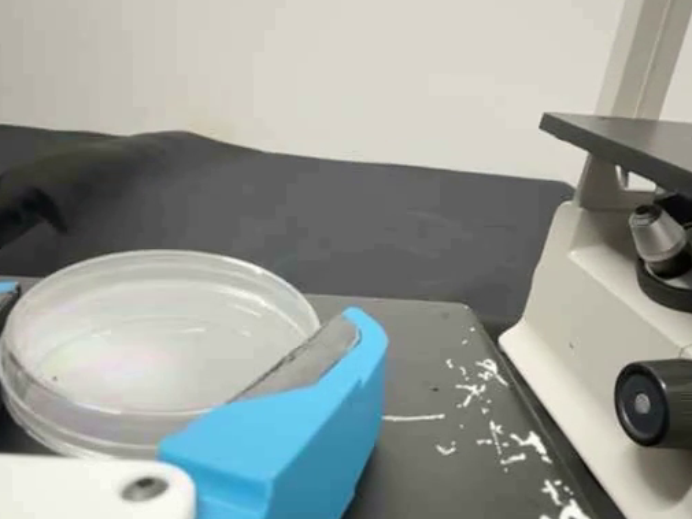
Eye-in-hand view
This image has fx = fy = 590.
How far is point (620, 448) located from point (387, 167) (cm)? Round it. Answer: 70 centimeters
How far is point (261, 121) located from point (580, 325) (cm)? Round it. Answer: 76 centimeters
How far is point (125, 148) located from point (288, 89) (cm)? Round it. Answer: 31 centimeters
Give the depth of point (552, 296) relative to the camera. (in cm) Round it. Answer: 43 centimeters
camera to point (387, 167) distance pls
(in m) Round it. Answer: 0.98 meters
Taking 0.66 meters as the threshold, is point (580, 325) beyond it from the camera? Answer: no
